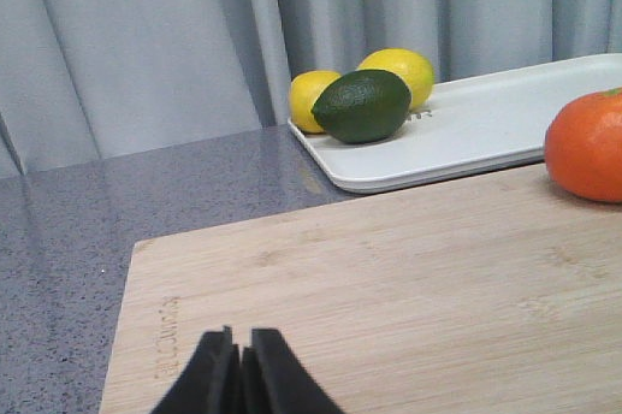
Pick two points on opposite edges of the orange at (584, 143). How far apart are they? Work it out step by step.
True size ≈ 5.6 cm
Edges: (584, 95), (584, 196)
Size in pixels = 196 - 95 = 101 px
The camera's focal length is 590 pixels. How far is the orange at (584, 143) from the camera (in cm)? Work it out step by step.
Depth = focal length * true size / size in pixels = 590 * 5.6 / 101 = 32.7 cm
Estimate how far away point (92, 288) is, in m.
0.369
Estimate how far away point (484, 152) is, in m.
0.462
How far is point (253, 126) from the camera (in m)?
0.686
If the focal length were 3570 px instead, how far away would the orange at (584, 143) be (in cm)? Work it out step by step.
Depth = focal length * true size / size in pixels = 3570 * 5.6 / 101 = 197.9 cm
